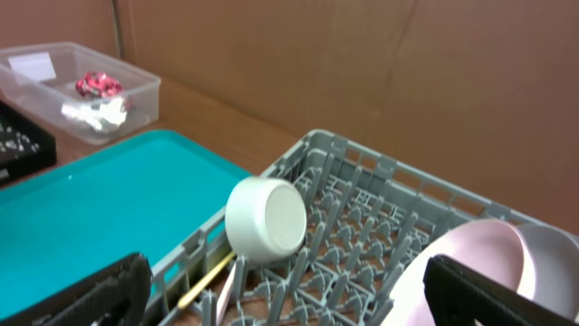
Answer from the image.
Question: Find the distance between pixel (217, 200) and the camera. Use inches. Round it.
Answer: It's about 20 in away.

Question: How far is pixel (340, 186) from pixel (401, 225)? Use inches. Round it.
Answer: 5 in or so.

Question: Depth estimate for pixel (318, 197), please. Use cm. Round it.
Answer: The depth is 56 cm.

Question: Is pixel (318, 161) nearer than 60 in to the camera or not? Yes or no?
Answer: Yes.

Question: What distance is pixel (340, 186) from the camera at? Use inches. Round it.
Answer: I'd say 23 in.

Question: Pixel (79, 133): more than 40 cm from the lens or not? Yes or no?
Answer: Yes.

